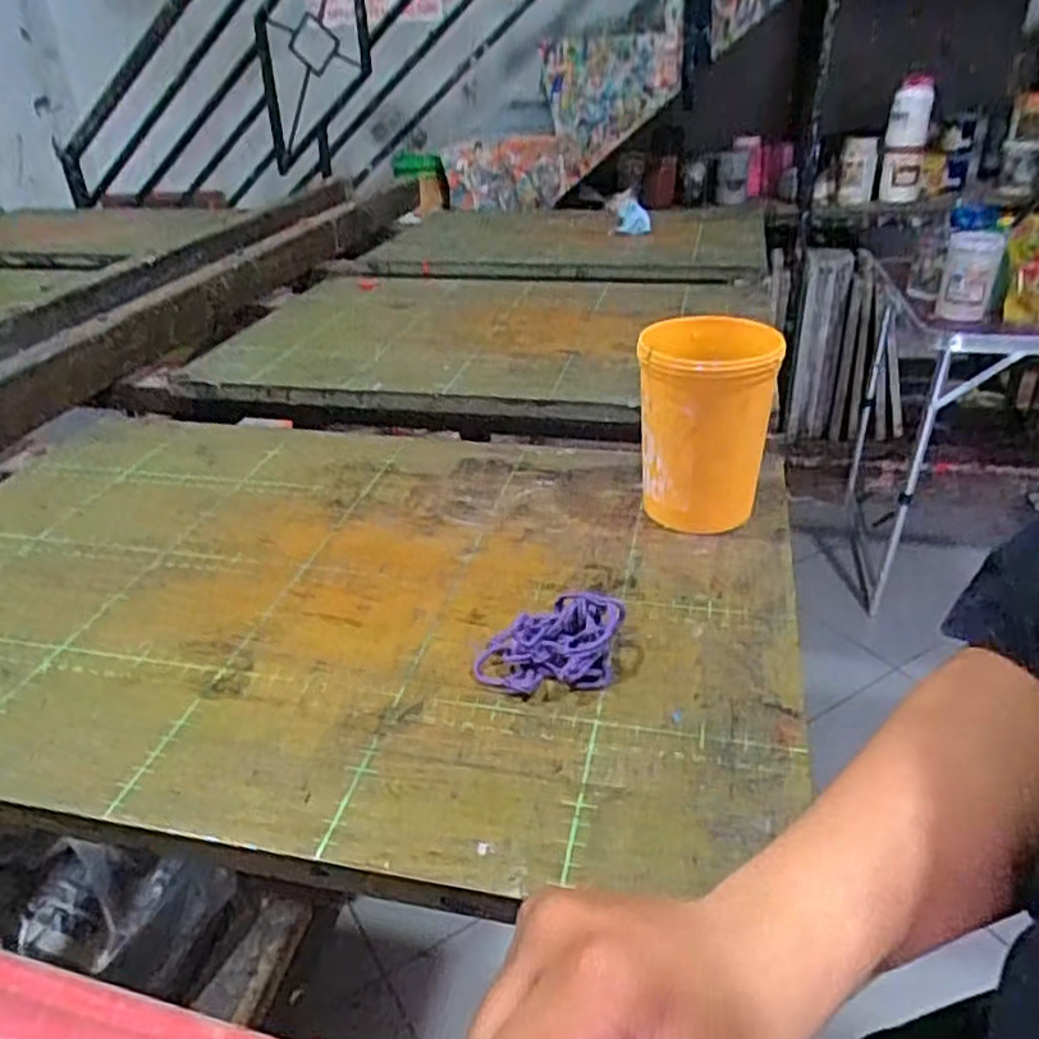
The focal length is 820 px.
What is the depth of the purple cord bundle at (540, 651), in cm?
43.2
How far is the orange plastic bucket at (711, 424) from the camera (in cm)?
54.5
